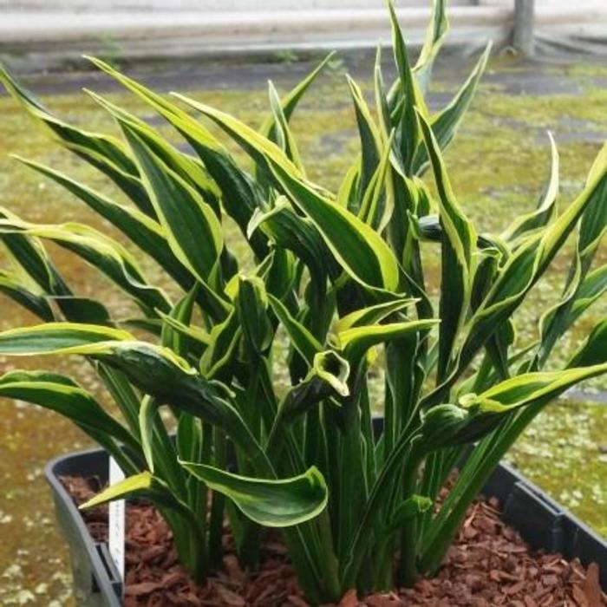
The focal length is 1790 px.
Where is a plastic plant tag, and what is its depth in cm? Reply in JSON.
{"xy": [116, 521], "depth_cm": 118.3}
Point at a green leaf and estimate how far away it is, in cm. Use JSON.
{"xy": [209, 154], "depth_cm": 108.2}
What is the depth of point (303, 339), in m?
1.068
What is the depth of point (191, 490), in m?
1.185
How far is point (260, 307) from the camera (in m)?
1.056
